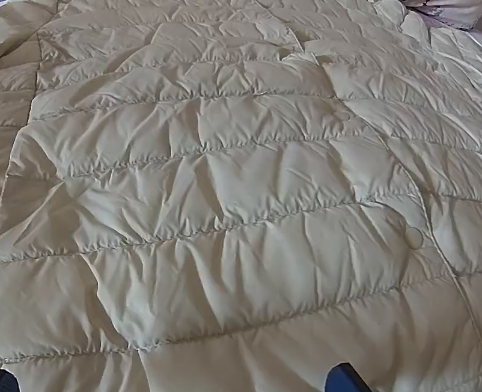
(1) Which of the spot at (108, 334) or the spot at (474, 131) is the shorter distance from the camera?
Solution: spot at (108, 334)
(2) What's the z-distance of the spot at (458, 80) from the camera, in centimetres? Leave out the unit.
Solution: 32.8
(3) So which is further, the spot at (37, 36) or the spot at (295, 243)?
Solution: spot at (37, 36)
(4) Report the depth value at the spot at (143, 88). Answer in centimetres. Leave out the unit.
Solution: 20.8
